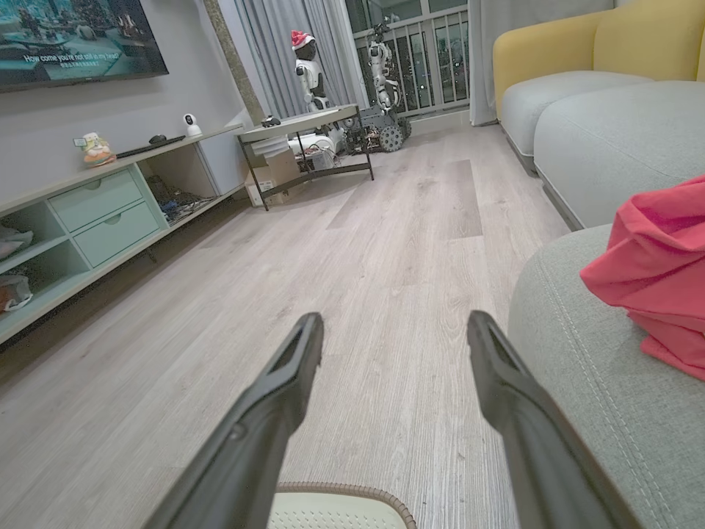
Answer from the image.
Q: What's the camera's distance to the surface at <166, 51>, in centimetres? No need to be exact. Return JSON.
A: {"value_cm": 243}
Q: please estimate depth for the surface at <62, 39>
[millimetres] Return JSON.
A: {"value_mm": 1759}
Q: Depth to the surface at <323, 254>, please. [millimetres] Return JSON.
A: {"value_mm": 1515}
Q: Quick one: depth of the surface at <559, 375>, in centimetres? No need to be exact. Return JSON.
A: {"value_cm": 30}
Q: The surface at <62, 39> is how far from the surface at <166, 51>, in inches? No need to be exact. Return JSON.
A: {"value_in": 30}
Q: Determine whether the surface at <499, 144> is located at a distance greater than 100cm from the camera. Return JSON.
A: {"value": true}
